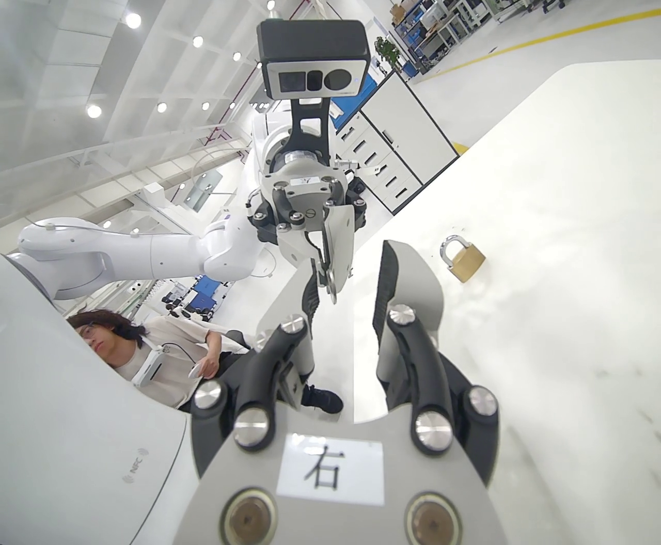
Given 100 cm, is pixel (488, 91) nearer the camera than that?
No
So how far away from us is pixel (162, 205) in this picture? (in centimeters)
About 483.2 cm
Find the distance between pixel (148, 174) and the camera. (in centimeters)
About 484.6 cm
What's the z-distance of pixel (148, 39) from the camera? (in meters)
About 3.163 m
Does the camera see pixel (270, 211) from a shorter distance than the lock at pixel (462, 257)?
Yes
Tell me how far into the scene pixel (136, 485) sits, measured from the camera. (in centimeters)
About 25.3 cm
